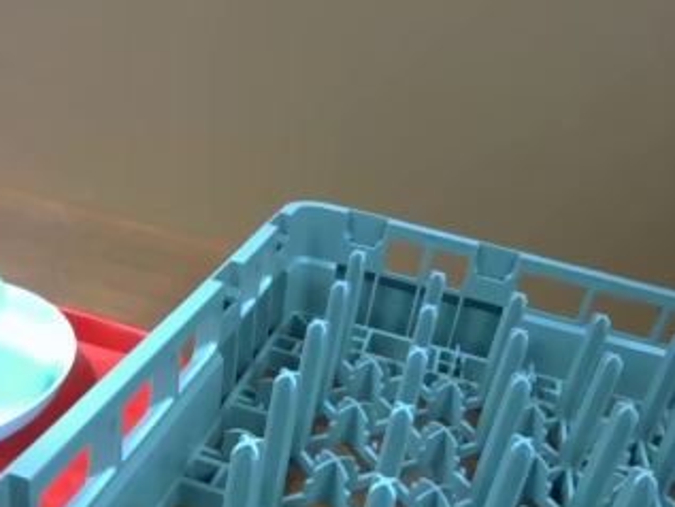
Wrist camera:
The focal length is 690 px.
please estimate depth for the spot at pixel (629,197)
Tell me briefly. Estimated at 551 millimetres.
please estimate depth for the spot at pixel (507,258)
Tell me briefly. Estimated at 475 millimetres.
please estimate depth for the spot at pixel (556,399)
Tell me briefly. Estimated at 456 millimetres.
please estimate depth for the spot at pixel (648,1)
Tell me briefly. Estimated at 503 millimetres.
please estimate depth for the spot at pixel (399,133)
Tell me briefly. Estimated at 577 millimetres.
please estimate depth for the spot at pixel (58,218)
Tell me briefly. Estimated at 636 millimetres.
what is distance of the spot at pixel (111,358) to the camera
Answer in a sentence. The depth is 444 millimetres.
